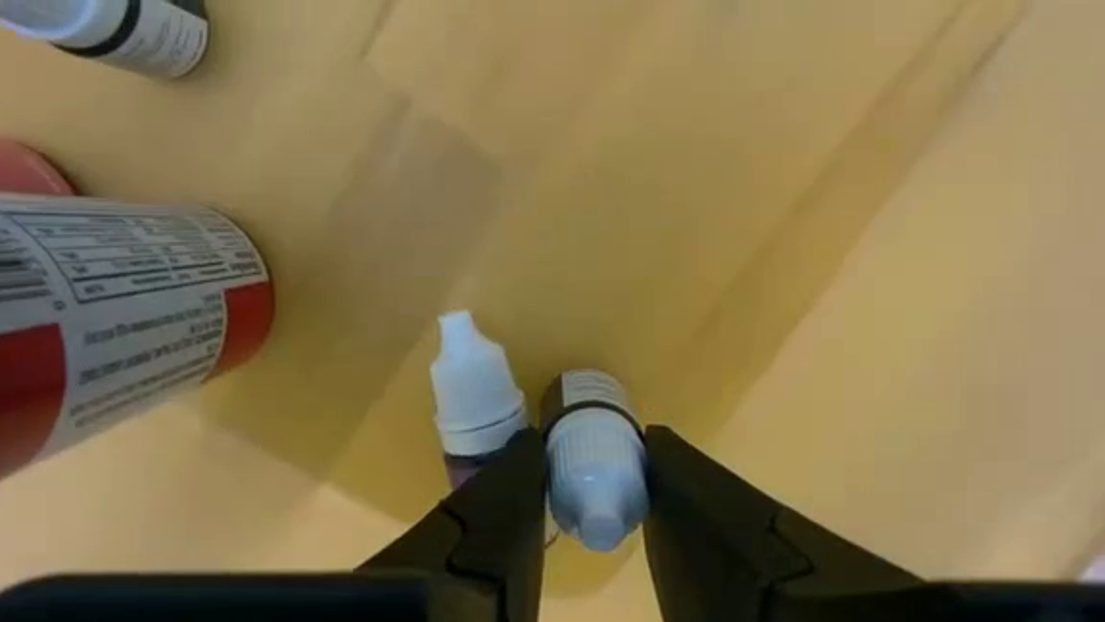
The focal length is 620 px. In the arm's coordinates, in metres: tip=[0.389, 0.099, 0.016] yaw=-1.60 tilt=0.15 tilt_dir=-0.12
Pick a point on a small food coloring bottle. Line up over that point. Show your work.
Small food coloring bottle: at (593, 477)
Where the gripper would land: (599, 460)
Error right in the picture ≈ -0.002 m
Error up in the picture ≈ 0.005 m (measured parallel to the ground, though from here the point appears below the landing spot)
Picture right, in the arm's axes = (cos(yaw), sin(yaw)) = (cos(-1.60), sin(-1.60)) = (-0.029, -1.000)
Picture up, in the arm's axes = (-sin(yaw), cos(yaw)) = (1.000, -0.029)
Move = error right * picture right + error up * picture up = -0.002 * (-0.029, -1.000) + 0.005 * (1.000, -0.029) = (0.005, 0.002) m
Goal = tip + move = (0.389, 0.099) + (0.005, 0.002) = (0.394, 0.101) m
Distance to move = sqrt(0.005^2 + 0.002^2) = 0.005 m
Lined up before the move (within 0.02 m)? 0.005 < 0.02, so yes
